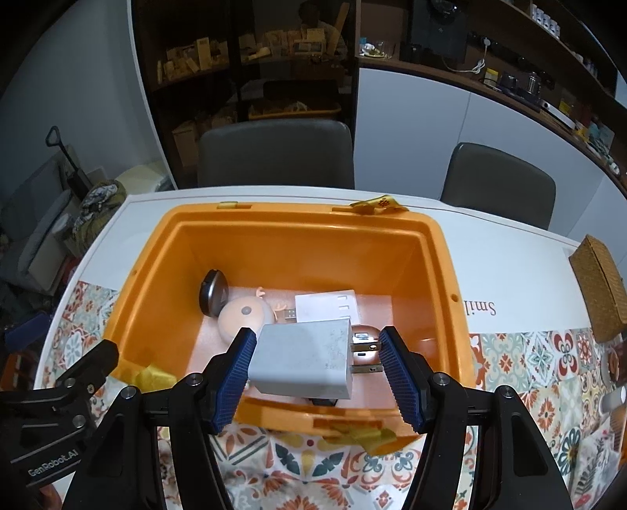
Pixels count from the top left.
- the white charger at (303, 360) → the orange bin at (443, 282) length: 0.136 m.
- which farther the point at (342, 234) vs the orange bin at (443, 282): The point at (342, 234).
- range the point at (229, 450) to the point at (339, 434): 0.190 m.
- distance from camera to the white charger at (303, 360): 0.099 m.
